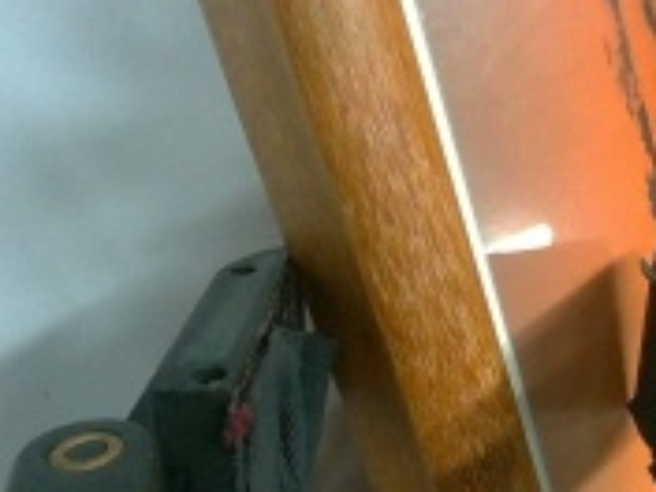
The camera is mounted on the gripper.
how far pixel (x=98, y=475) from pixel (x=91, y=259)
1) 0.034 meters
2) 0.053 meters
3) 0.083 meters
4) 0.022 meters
3
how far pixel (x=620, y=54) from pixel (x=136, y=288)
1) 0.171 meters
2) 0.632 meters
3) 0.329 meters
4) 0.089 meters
4
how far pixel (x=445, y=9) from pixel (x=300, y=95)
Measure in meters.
0.019 meters
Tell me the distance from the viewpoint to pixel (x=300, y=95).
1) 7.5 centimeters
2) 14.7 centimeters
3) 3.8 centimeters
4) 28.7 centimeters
1
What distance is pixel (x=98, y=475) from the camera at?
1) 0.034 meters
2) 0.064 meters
2
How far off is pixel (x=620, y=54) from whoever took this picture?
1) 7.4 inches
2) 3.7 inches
2
